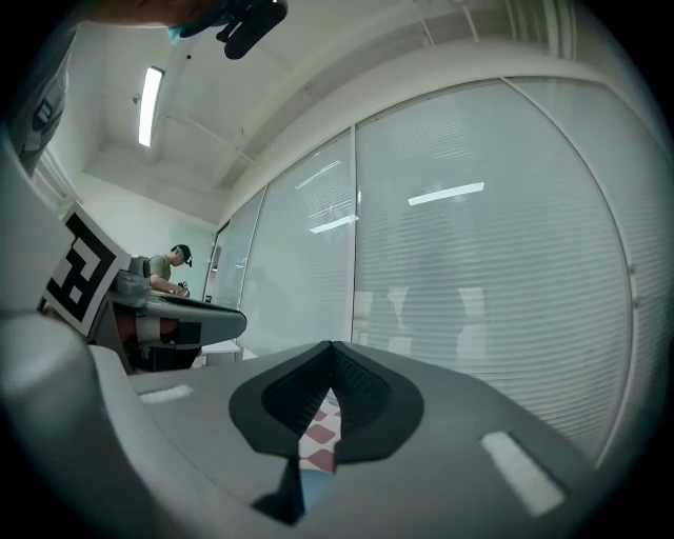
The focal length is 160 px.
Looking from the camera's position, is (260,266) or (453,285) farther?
(260,266)

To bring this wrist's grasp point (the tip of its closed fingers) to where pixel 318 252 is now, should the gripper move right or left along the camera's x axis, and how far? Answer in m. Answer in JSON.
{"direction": "left", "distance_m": 0.080}

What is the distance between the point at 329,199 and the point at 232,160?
2628mm

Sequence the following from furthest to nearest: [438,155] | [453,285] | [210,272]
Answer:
[210,272]
[438,155]
[453,285]

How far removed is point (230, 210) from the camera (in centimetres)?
231.1

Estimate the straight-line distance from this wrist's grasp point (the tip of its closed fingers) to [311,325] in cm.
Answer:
65.2

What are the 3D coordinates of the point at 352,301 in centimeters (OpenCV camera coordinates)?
(6.3, 13.6, 60.5)

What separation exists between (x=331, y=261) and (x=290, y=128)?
2.108 m

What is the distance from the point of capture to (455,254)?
0.430m

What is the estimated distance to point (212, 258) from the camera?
259.0cm

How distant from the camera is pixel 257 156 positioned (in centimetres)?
220.9

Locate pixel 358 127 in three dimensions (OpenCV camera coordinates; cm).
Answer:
(15.1, -92.6, 86.2)

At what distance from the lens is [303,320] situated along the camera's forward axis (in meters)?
0.743

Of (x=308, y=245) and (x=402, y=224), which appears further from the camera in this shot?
(x=308, y=245)

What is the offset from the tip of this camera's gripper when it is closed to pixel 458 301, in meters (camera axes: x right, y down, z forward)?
(0.370, 0.051, 0.292)

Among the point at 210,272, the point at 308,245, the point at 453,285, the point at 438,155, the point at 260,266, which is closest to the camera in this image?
the point at 453,285

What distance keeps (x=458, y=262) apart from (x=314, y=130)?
5.308 ft

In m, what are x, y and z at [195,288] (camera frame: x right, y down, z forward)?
(-2.549, 0.409, 2.329)

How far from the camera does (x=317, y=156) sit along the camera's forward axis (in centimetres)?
105.6

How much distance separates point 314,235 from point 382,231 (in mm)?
382

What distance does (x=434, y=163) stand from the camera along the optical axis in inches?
20.51

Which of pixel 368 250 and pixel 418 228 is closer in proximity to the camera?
pixel 418 228

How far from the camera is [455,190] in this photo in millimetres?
458

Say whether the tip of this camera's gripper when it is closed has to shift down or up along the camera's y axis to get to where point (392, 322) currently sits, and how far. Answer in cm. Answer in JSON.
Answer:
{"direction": "down", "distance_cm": 13.7}

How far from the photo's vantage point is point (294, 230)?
3.179ft

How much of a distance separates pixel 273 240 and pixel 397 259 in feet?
2.908

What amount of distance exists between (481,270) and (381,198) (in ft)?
1.530
